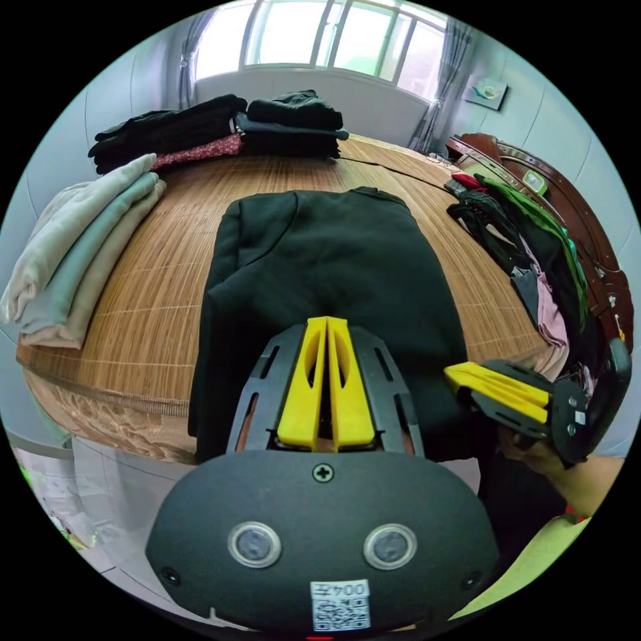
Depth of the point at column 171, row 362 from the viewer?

Maybe 15.9 cm.

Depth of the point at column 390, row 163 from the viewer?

Maybe 65.6 cm.

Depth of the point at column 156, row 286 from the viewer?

Maybe 19.7 cm.

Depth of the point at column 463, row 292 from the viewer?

Maybe 29.0 cm.

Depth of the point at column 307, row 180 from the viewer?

Maybe 39.4 cm.

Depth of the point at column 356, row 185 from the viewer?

Maybe 42.4 cm.

